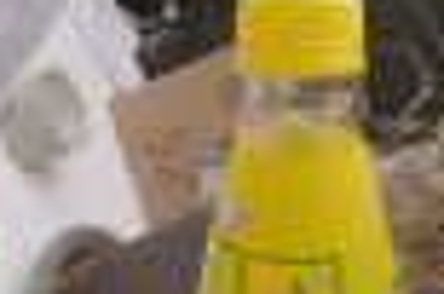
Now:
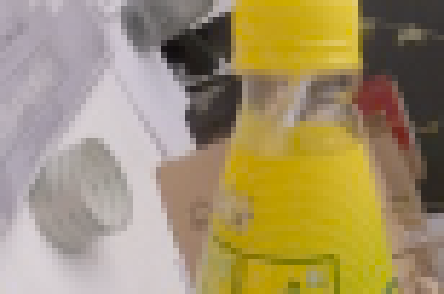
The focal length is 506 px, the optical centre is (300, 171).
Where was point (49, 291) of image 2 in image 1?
[16, 207]
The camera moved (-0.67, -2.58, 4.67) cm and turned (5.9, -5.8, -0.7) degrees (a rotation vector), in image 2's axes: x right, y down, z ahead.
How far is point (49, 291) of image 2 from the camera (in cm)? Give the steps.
Match in image 1: (16, 207)
Lens distortion: too large to triangulate
Depth ≈ 35.8 cm
